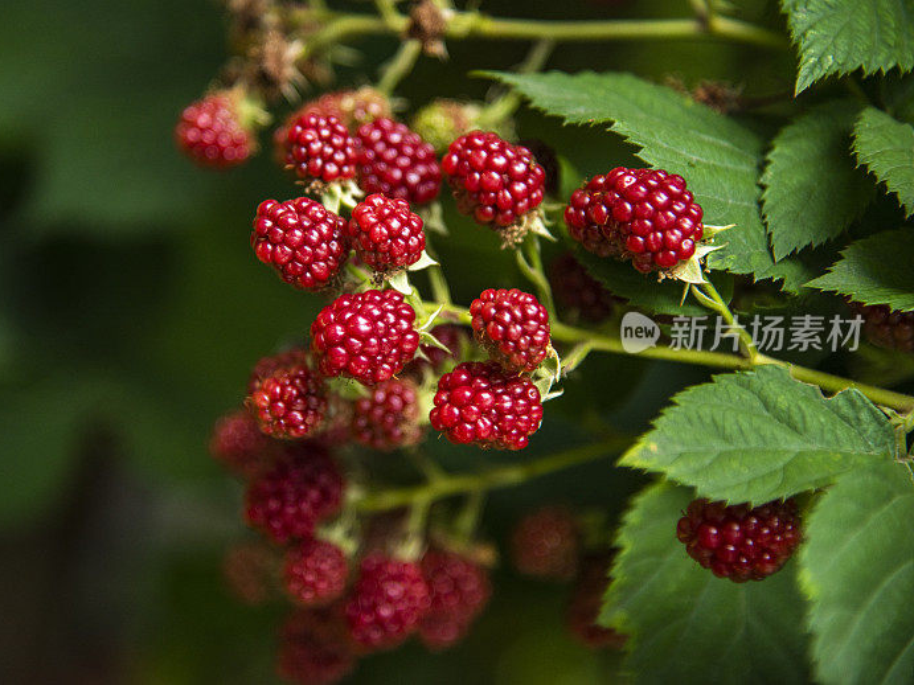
farther from camera: the green stem located at (486, 478) than the red blackberry located at (636, 217)?
(A) Yes
(B) No

A

What's the as-the-crow-flies distance from the red blackberry located at (636, 217) to the green leaf located at (671, 148)? Round it.

2 cm.

So how far away from us is the green leaf located at (671, 148) in this picture?
(A) 11 cm
(B) 28 cm
(C) 7 cm
(D) 18 cm

D

Is point (331, 558) farther from the camera than point (363, 316)?
(A) Yes
(B) No

A

How far does the camera sit from point (758, 115)?
(A) 128 cm
(B) 37 cm
(C) 20 cm
(D) 69 cm

C

